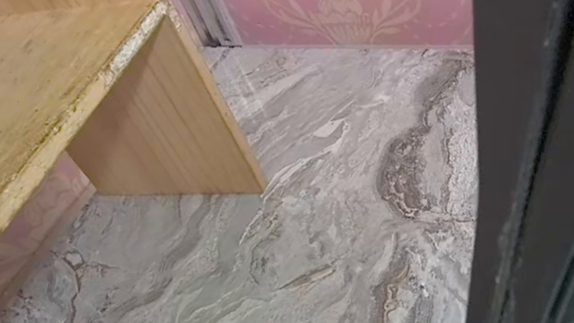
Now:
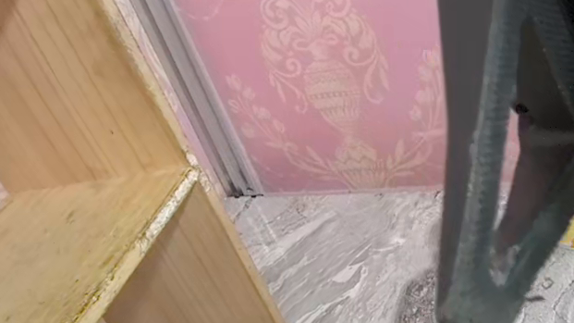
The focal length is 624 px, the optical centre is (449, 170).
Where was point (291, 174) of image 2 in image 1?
[271, 25]
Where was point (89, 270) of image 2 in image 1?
[49, 101]
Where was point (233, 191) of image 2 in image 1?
[209, 39]
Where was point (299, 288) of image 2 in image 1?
[278, 141]
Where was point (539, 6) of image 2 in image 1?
moved
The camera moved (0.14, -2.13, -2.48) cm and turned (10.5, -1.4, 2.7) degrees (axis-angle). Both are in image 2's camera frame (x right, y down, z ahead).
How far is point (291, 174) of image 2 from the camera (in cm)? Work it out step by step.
Match in image 1: (271, 25)
Lens distortion: small, but non-square pixels can throw off triangulation
Depth ≈ 94.6 cm
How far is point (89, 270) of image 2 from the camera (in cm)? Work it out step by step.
Match in image 1: (49, 101)
Lens distortion: small, but non-square pixels can throw off triangulation
Depth ≈ 45.1 cm
